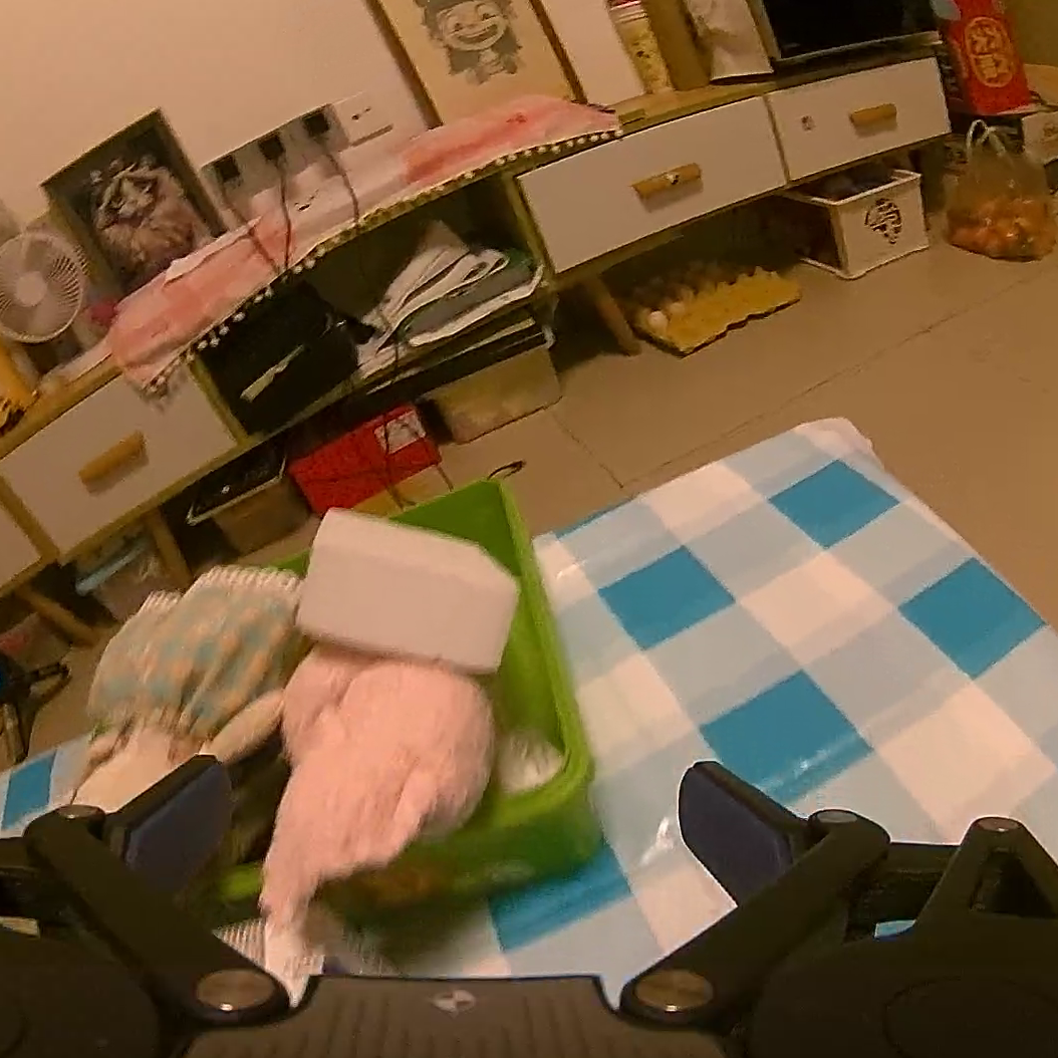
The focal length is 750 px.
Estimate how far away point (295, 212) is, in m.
1.011
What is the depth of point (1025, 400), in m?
0.767
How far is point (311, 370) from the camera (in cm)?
103.9
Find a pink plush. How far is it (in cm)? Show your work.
Pixel: (387, 742)
Endpoints: (288, 784), (473, 807)
Apparent size = √((473 − 288)² + (807 − 784)²) = 186 px
Actual size ≈ 5.6 cm
Depth = focal length × actual size / apparent size = 750 × 5.6 / 186 = 22.6 cm
